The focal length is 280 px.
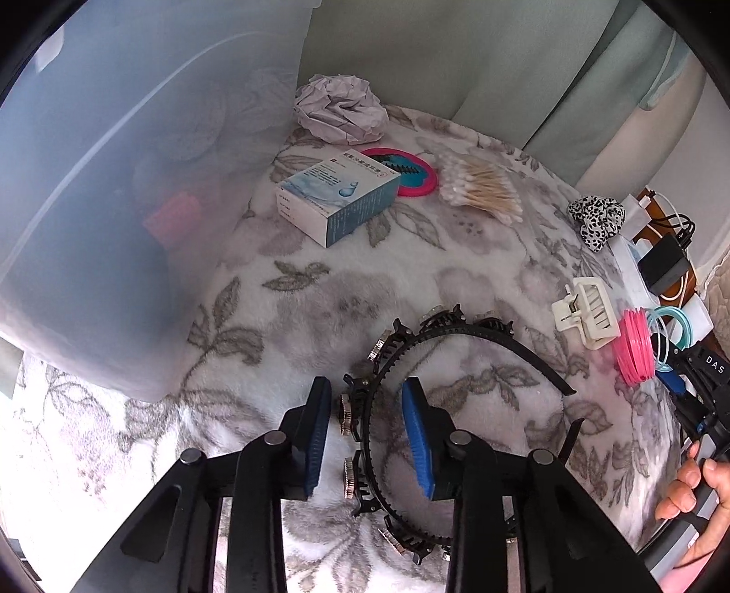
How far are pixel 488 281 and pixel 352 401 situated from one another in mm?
120

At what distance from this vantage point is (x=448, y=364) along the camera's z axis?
137mm

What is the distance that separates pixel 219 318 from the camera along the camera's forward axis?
5.06 inches

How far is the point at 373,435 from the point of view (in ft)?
0.37

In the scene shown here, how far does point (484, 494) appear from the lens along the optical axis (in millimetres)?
50

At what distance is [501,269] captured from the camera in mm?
183

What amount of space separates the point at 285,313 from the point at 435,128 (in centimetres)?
29.2

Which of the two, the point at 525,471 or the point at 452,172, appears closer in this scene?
the point at 525,471

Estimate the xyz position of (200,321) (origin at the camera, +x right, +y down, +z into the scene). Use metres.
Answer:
(-0.084, 0.012, 0.126)

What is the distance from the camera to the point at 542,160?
31.4cm

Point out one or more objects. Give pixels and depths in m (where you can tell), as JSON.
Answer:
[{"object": "translucent plastic bin", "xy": [113, 191]}, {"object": "black toothed headband", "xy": [437, 331], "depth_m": 0.139}, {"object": "blue-white box", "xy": [337, 195], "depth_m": 0.154}]

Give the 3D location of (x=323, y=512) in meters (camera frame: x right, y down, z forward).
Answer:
(-0.017, 0.089, 0.091)

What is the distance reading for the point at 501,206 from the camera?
0.667 ft

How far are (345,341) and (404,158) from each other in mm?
185

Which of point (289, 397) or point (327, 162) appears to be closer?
point (289, 397)

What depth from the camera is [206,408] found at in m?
0.10

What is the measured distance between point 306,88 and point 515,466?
0.931 ft

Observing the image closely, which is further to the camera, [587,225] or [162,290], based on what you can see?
[587,225]
